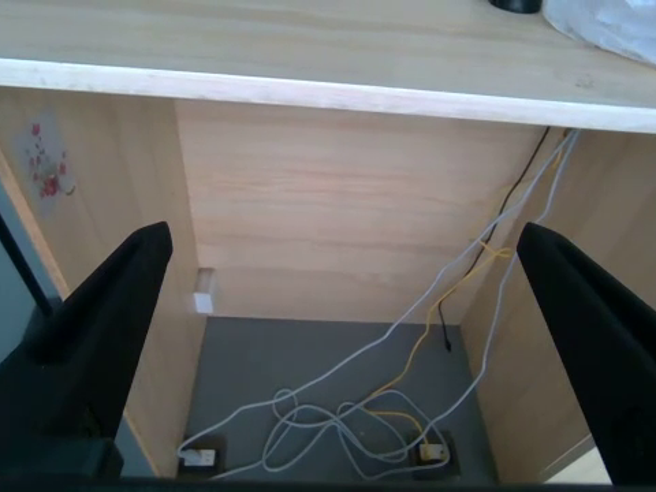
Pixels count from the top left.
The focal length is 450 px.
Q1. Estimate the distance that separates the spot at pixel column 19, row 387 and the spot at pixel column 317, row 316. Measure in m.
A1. 1.220

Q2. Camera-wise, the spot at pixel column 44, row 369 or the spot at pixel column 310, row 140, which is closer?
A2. spot at pixel column 44, row 369

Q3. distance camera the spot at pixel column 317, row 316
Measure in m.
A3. 1.282

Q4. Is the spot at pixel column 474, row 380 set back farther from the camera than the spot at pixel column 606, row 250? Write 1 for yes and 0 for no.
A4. 1

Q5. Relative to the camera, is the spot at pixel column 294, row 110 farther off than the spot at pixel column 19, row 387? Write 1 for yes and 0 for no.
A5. 1

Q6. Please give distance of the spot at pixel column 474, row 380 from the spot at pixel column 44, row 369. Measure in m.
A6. 1.248

